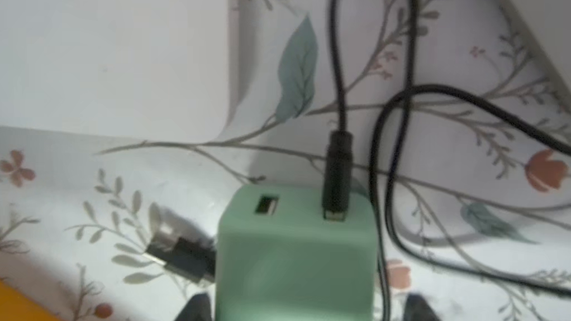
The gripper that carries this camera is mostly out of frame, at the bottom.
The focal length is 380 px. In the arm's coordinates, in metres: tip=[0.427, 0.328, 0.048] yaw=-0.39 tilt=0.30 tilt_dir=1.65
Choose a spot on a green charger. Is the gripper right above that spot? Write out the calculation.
Green charger: pixel (292, 277)
Going straight down, the gripper lands at: (309, 320)
Offset right in the image ≈ -0.004 m
Offset up in the image ≈ 0.015 m
Image right, in the arm's axes = (cos(yaw), sin(yaw)) = (cos(-0.39), sin(-0.39)) = (0.925, -0.380)
Image up, in the arm's axes = (-sin(yaw), cos(yaw)) = (0.380, 0.925)
Move = offset right × image right + offset up × image up = -0.004 × (0.925, -0.380) + 0.015 × (0.380, 0.925) = (0.002, 0.015) m
New position = tip + move = (0.427, 0.328) + (0.002, 0.015) = (0.429, 0.343) m
Length of the move = √(0.002² + 0.015²) = 0.015 m
Lined up (within 0.02 m)? 0.015 < 0.02, so yes
